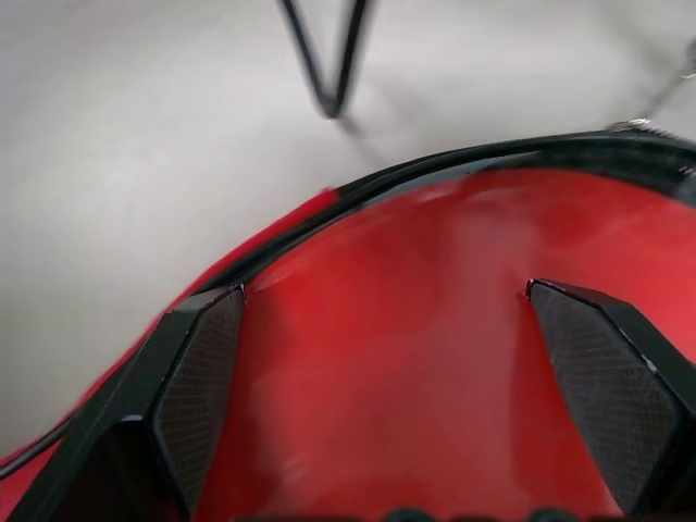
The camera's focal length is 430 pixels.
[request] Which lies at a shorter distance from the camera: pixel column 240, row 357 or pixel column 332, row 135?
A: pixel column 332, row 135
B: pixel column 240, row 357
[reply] B
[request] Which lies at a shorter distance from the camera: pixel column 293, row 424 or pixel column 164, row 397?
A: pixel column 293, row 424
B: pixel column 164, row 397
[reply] B
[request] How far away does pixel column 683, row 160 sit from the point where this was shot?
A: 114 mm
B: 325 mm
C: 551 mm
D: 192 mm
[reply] A
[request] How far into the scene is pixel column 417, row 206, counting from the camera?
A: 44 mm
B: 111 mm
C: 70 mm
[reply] B
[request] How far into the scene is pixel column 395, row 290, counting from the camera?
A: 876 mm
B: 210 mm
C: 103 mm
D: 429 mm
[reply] C
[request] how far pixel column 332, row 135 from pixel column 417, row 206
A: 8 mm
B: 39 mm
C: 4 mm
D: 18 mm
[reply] B
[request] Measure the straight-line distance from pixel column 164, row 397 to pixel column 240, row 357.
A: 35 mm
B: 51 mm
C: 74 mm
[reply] A
